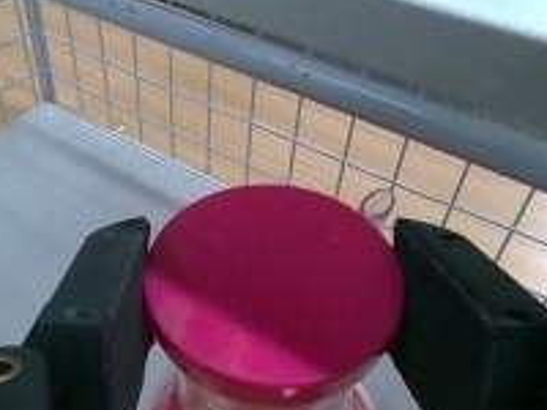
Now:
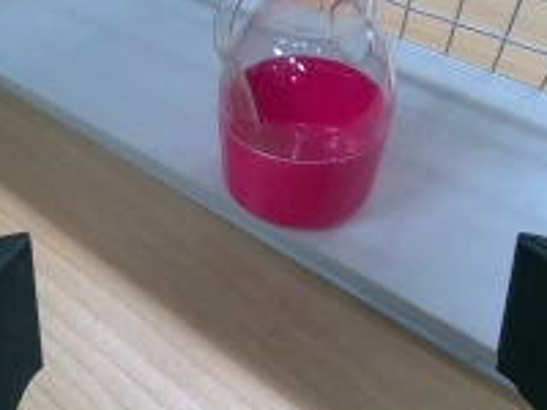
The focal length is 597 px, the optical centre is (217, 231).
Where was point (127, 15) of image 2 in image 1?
[67, 216]
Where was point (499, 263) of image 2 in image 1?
out of view
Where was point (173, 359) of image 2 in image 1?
out of view
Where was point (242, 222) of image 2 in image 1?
out of view
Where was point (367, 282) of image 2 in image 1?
out of view
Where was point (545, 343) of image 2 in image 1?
on the gripper
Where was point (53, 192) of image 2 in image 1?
out of view
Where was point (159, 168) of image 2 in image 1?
out of view
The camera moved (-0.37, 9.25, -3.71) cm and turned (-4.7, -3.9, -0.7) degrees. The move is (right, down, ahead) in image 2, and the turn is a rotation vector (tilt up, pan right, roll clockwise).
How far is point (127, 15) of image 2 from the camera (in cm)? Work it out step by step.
In image 1: (67, 216)
Lens distortion: small
Without the rotation = (67, 216) rotated by (4.7, 3.9, 0.7) degrees = (109, 166)
Disparity in y = 166 − 15 = 151 px
Pixels from centre = 166 − 231 = -65 px
Depth = (focal length × move down − pixels from centre × move ahead) / disparity = (597 × 9.25 − (-65) × (-3.71)) / 151 = (5522.25 − 241.15) / 151 = 5281.1 / 151 = 35.0 cm
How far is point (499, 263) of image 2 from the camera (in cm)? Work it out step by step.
In image 1: out of view, so can't triangulate
Depth ≈ 22.3 cm
